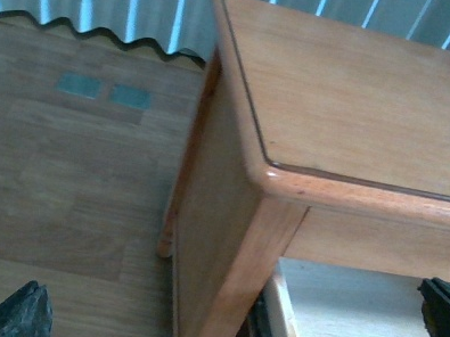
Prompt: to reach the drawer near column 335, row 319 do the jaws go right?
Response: yes

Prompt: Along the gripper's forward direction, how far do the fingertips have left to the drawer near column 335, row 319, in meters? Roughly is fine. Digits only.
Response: 0.29

